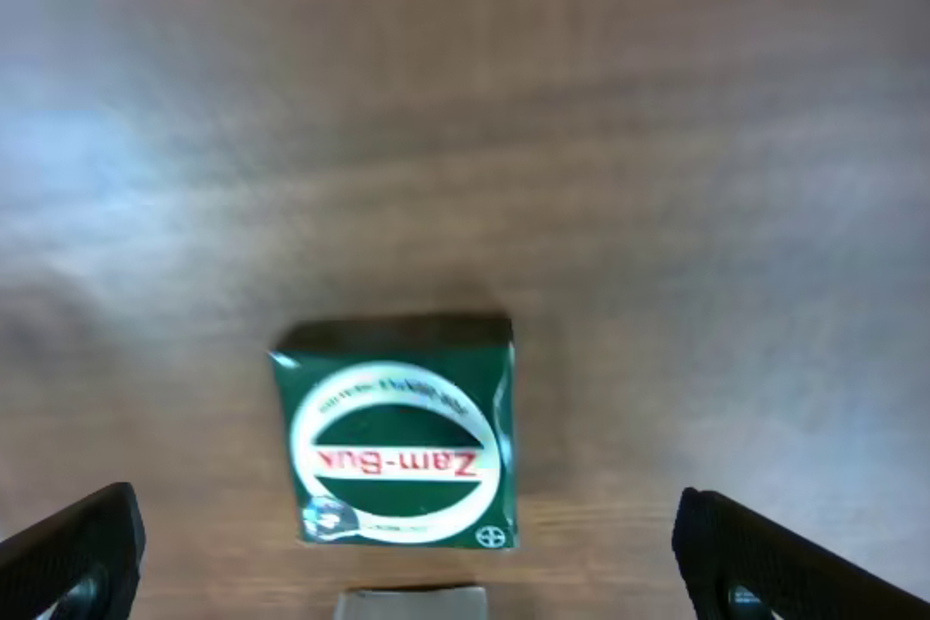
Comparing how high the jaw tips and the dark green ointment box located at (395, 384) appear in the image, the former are lower.
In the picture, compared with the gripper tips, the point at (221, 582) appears lower.
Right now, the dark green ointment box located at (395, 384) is 53 mm from the gripper tips.
